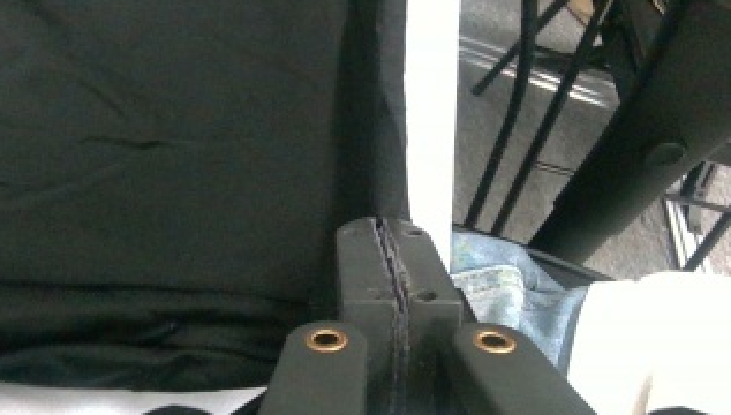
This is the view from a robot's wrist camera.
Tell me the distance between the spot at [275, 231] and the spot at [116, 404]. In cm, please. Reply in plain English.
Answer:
Measured point to point, the spot at [275, 231] and the spot at [116, 404] are 6.5 centimetres apart.
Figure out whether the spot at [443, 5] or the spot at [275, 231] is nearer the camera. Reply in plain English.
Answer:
Between the spot at [275, 231] and the spot at [443, 5], the one that comes first in depth is the spot at [275, 231].
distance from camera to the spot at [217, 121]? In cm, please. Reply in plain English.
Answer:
Relative to the camera, the spot at [217, 121] sits at a depth of 16.7 centimetres.
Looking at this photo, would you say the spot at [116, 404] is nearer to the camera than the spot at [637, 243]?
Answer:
Yes
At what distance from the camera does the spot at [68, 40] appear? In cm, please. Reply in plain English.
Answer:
The z-distance from the camera to the spot at [68, 40] is 16.5 centimetres.
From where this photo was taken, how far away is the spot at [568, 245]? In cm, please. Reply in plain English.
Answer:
The estimated depth of the spot at [568, 245] from the camera is 42.1 centimetres.
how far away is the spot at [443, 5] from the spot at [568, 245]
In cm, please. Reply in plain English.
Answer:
The Euclidean distance from the spot at [568, 245] to the spot at [443, 5] measures 26.7 centimetres.
